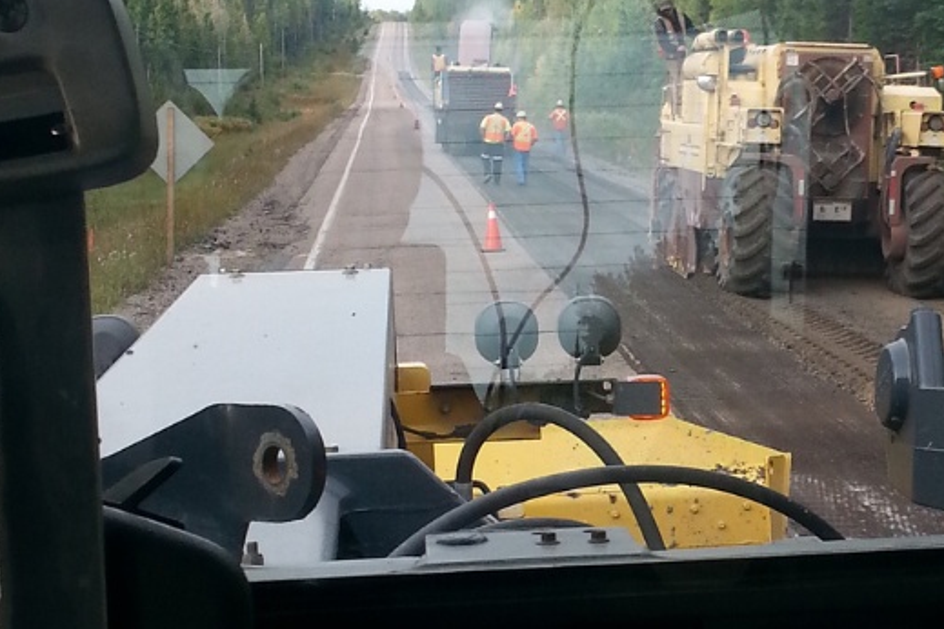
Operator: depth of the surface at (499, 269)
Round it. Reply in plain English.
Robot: Looks like 391 cm.
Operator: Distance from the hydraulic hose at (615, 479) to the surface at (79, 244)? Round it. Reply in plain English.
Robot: approx 112 cm
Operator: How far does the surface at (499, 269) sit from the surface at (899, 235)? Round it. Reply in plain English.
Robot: About 51 cm, straight-line.
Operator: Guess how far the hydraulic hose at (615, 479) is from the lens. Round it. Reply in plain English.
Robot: Estimated at 418 cm.
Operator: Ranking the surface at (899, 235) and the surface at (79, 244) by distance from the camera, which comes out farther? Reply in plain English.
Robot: It would be the surface at (899, 235).
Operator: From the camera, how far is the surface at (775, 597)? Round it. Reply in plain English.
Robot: That's 367 cm.
